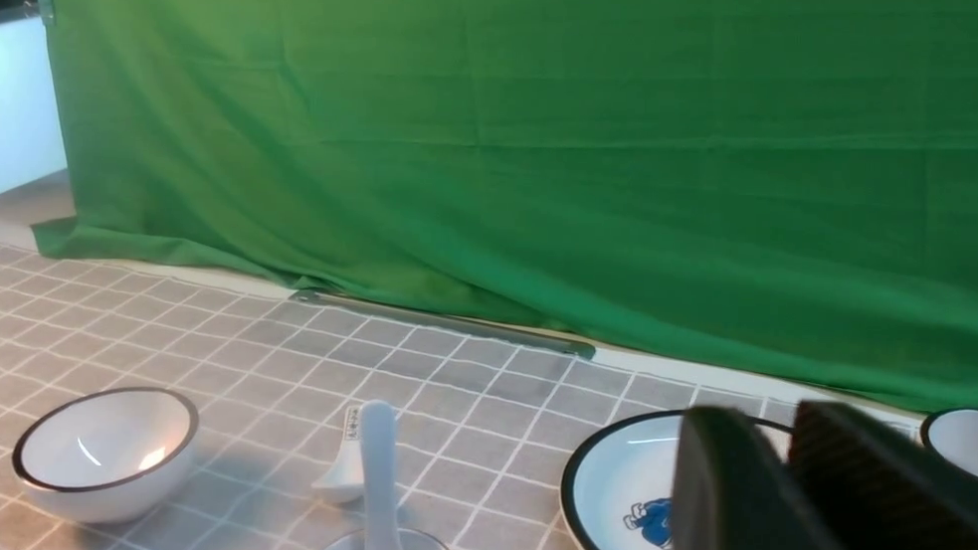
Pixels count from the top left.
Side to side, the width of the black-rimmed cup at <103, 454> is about 11.3 cm.
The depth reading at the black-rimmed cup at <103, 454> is 60.2 cm.
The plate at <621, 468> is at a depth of 58.8 cm.
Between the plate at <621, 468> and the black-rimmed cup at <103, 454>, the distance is 34.1 cm.
